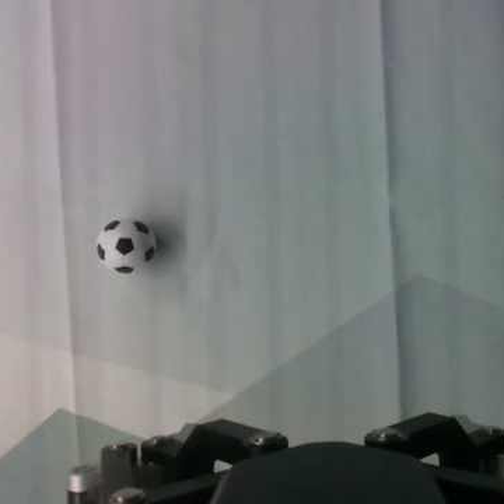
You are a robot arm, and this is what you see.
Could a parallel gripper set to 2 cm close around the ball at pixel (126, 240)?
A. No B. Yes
A. No

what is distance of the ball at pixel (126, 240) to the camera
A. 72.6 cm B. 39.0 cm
B. 39.0 cm

